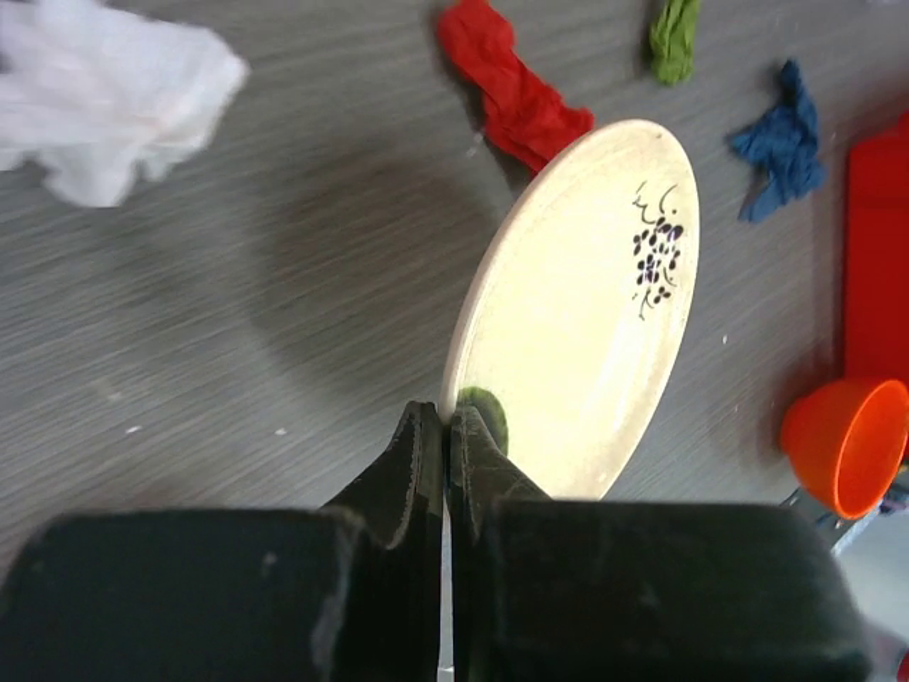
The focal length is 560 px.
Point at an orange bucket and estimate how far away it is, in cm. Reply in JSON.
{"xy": [844, 432], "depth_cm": 39.6}
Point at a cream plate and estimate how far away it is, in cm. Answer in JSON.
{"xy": [570, 333], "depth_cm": 20.3}
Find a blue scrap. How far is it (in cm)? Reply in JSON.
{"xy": [781, 142], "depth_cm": 35.4}
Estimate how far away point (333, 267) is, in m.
0.23
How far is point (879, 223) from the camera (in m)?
0.41
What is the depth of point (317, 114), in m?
0.22
